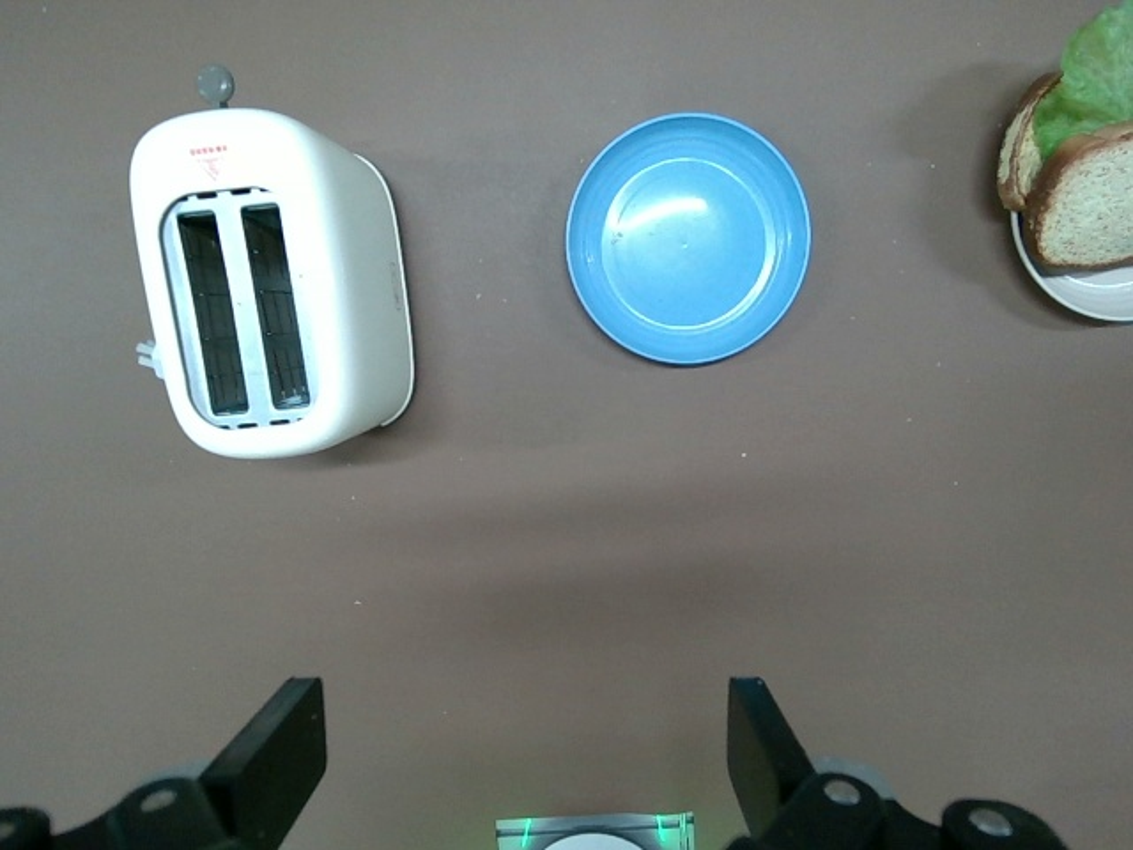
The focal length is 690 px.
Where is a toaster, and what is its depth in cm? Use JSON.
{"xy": [266, 225], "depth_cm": 45.4}
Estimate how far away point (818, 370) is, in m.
0.59
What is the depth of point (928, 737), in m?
0.65
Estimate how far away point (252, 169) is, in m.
0.42
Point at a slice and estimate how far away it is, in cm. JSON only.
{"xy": [1080, 202], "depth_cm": 50.6}
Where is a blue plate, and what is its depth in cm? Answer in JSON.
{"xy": [691, 220], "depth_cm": 56.7}
